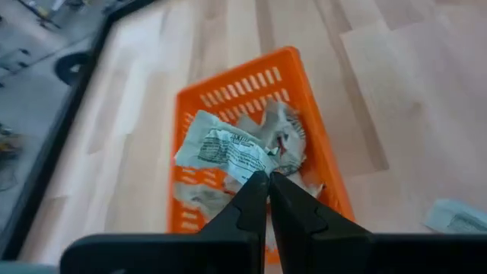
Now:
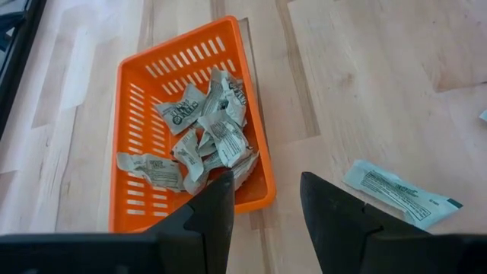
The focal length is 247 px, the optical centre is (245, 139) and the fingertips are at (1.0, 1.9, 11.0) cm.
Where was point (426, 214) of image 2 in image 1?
out of view
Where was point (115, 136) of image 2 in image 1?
[171, 165]
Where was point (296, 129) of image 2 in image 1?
[359, 161]
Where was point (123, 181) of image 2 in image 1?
[179, 212]
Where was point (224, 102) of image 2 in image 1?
[280, 133]
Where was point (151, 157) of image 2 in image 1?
[205, 187]
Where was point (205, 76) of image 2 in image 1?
[258, 106]
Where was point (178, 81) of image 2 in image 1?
[231, 111]
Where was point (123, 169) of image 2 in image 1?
[179, 199]
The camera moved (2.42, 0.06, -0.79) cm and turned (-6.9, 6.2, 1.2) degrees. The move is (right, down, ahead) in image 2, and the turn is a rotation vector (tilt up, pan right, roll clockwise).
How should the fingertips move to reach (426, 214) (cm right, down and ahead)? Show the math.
Match in image 1: out of view, so can't triangulate
Depth by eye ≈ 14.9 cm
Right of the camera ≈ 11.1 cm
Down from the camera ≈ 4.6 cm
Offset = (right, down, depth) - fingertips = (11.1, 4.6, 14.9) - (1.0, 1.9, 11.0) = (10.1, 2.7, 3.9) cm
Between the fingers? no
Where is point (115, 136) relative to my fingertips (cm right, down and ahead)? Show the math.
Match in image 1: (171, 165)
Lens distortion: small
Corrected for the turn = (171, 165) rotated by (6.9, -6.2, -1.2) degrees = (142, 137)
Disparity in x = 142 - 115 = 27 px
Pixels from centre = 142 - 245 = -103 px
Depth = (focal length · move right - pixels from centre · move ahead) / disparity = (247 · 2.42 - (-103) · (-0.79)) / 27 = (597.74 - 81.37) / 27 = 516.37 / 27 = 19.1 cm
Right of the camera = (x - centre x) · depth / focal length = (115 - 245) · 19.1 / 247 = -10.1 cm
Down from the camera = (y - centre y) · depth / focal length = (136 - 139) · 19.1 / 247 = -0.2 cm
Offset = (right, down, depth) - fingertips = (-10.1, -0.2, 19.1) - (1.0, 1.9, 11.0) = (-11.1, -2.1, 8.1) cm
Between the fingers? no
